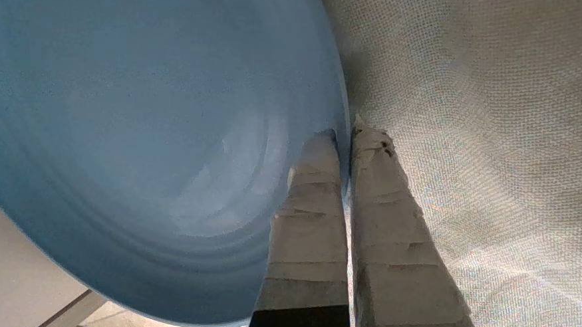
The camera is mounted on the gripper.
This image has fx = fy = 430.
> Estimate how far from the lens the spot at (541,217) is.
110mm
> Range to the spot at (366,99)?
127mm
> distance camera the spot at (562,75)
87mm
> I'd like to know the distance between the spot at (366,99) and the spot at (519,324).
96mm
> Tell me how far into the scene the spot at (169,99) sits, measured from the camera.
176mm
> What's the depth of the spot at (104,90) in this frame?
194mm
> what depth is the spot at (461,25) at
93mm
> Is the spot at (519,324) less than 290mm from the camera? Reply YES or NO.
YES
